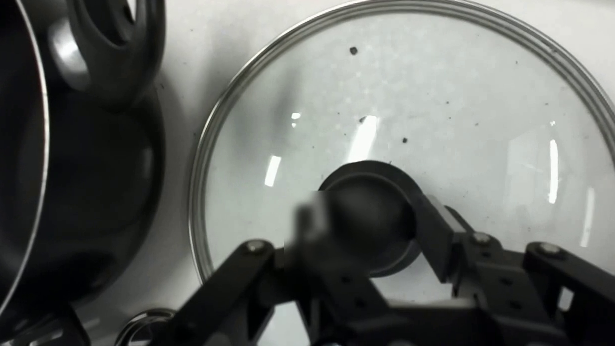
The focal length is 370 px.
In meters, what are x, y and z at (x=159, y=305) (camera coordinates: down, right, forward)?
(0.100, -0.112, 0.277)

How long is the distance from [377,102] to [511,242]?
4.31 inches

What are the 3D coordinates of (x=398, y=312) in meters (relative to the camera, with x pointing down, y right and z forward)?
(0.035, 0.023, 0.094)

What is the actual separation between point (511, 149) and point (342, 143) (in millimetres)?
94

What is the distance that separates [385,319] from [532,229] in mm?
158

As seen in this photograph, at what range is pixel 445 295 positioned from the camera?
214mm

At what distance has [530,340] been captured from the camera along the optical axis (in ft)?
0.249

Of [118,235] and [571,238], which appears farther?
[118,235]

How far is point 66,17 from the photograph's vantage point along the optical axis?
17.4 centimetres

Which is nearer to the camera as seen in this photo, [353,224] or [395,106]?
[353,224]

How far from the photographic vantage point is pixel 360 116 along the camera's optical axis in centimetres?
22.9

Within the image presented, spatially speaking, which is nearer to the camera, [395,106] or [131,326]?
[395,106]

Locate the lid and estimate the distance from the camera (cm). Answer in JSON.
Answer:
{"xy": [433, 85], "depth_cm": 21.6}

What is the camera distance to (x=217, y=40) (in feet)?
0.855

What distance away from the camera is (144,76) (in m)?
0.152

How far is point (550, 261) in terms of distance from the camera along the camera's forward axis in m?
0.114

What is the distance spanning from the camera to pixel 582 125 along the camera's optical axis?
0.194m

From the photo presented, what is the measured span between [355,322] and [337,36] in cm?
19.3
